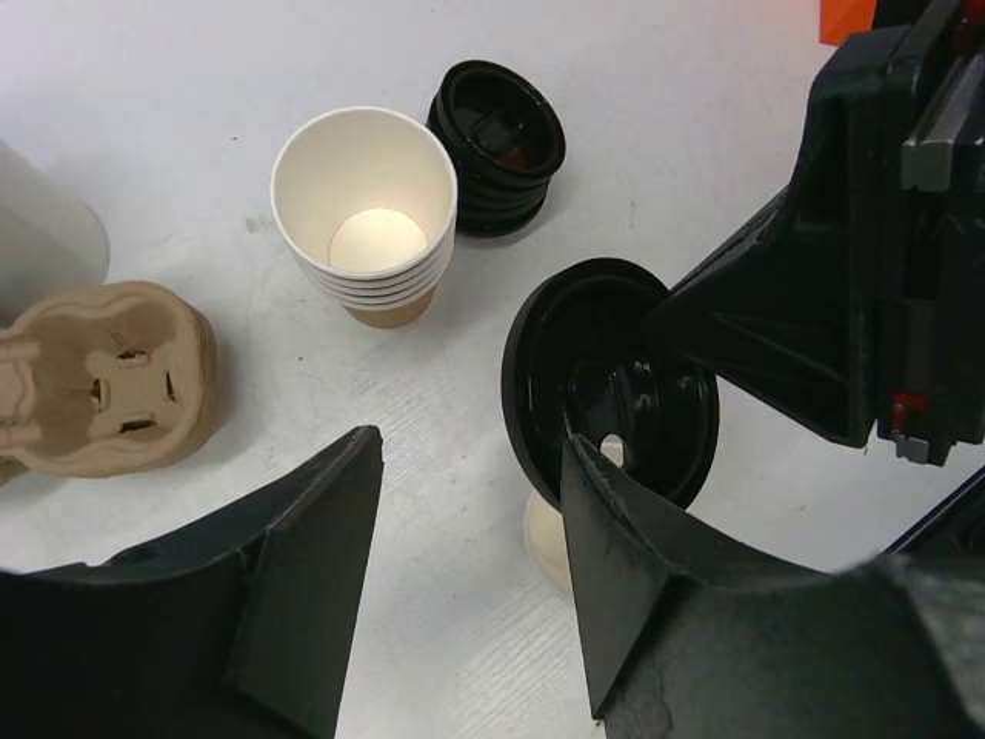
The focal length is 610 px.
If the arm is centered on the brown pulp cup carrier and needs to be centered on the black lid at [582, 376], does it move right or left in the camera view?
Right
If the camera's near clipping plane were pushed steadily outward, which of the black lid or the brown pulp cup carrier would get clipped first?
The black lid
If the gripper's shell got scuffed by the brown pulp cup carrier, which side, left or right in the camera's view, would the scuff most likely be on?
Left
